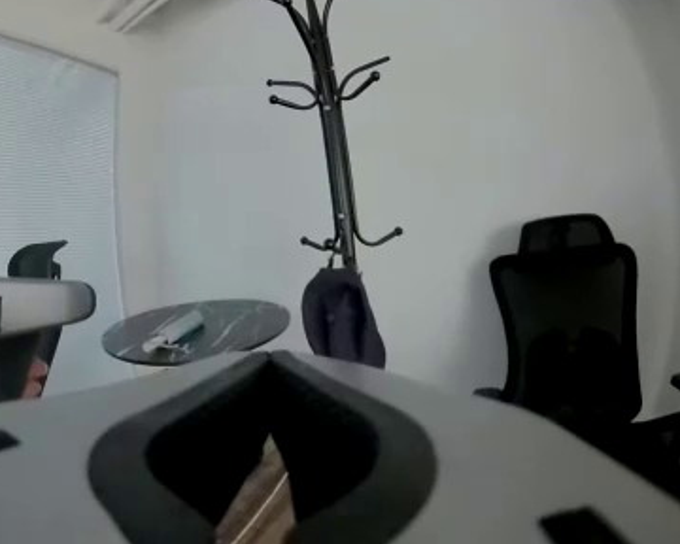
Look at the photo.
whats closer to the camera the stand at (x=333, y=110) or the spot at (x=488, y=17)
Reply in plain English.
Comparing the stand at (x=333, y=110) with the spot at (x=488, y=17), the nearer to the camera is the stand at (x=333, y=110).

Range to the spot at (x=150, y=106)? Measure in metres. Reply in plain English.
The spot at (x=150, y=106) is at a depth of 1.581m.

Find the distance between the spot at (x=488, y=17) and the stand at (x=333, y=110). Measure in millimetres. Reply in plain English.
The stand at (x=333, y=110) lies at a distance from the spot at (x=488, y=17) of about 1042mm.

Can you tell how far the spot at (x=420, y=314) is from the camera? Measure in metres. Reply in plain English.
The distance from the camera to the spot at (x=420, y=314) is 1.255m.

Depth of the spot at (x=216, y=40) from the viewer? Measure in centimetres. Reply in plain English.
In camera coordinates, the spot at (x=216, y=40) has a depth of 133.7cm.

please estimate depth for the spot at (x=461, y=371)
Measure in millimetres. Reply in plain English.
In camera coordinates, the spot at (x=461, y=371) has a depth of 1231mm.

